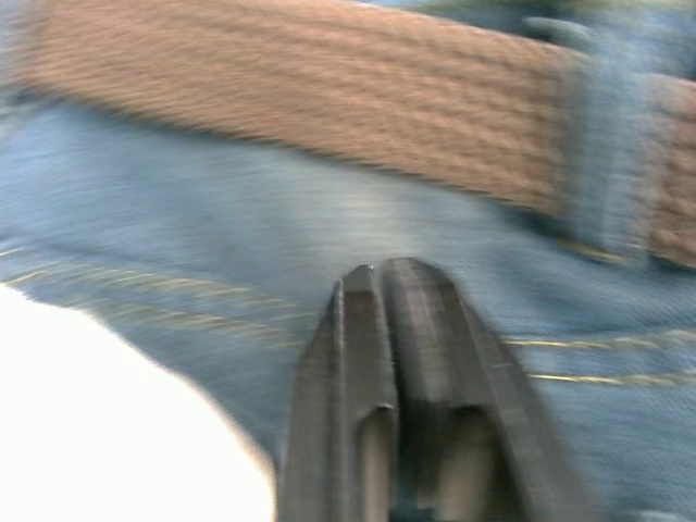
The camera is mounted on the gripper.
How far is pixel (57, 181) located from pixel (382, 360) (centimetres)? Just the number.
9.7

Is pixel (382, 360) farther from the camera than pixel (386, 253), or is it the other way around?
pixel (386, 253)

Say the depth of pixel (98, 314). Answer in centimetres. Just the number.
10.1

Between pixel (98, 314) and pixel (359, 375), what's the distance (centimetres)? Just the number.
7.3

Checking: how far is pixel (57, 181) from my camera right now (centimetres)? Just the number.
10.8

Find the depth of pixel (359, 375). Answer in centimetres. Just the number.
6.1

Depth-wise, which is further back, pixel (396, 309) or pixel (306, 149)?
pixel (306, 149)

